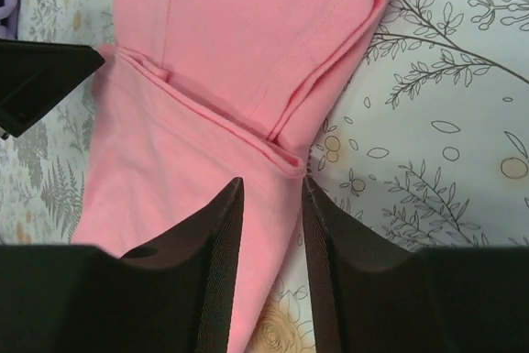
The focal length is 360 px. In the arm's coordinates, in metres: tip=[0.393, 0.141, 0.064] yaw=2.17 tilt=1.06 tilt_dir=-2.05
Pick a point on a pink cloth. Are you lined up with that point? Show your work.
Pink cloth: at (247, 13)
Spot straight below the gripper: (329, 176)
Offset right in the picture ≈ -0.052 m
Offset up in the picture ≈ 0.094 m
Picture right, in the arm's axes = (cos(yaw), sin(yaw)) = (cos(2.17), sin(2.17)) = (-0.564, 0.826)
Picture up, in the arm's axes = (-sin(yaw), cos(yaw)) = (-0.826, -0.564)
Move = offset right * picture right + offset up * picture up = -0.052 * (-0.564, 0.826) + 0.094 * (-0.826, -0.564) = (-0.048, -0.096) m
Goal = tip + move = (0.393, 0.141) + (-0.048, -0.096) = (0.345, 0.045) m
Length of the move = sqrt((-0.048)^2 + (-0.096)^2) = 0.107 m
Lined up (within 0.02 m)? 0.107 >= 0.02, so no
